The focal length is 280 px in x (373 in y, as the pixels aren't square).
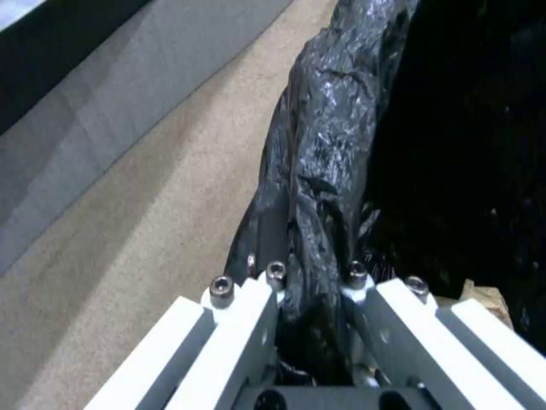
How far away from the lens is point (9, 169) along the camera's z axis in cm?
36.6

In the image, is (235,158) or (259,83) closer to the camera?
(235,158)

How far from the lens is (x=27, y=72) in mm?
288

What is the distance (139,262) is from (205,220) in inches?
4.48

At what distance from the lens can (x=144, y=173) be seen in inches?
19.99

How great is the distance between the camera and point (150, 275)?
427 millimetres

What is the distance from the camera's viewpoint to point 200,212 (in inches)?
18.88

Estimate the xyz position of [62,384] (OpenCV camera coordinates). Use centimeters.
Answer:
(-27.6, 17.5, 35.8)

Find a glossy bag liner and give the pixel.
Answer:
[319,171]

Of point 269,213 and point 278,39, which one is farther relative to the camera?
point 278,39

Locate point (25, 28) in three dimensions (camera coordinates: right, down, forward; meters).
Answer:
(-0.236, -0.126, 0.260)

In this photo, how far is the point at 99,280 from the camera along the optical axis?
1.377ft

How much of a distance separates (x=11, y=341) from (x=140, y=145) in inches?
11.57

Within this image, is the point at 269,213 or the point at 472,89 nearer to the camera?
the point at 269,213

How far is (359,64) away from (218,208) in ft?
1.296

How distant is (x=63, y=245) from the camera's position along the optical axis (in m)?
0.440

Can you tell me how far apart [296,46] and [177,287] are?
20.62 inches

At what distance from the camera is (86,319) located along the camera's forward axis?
1.295 feet
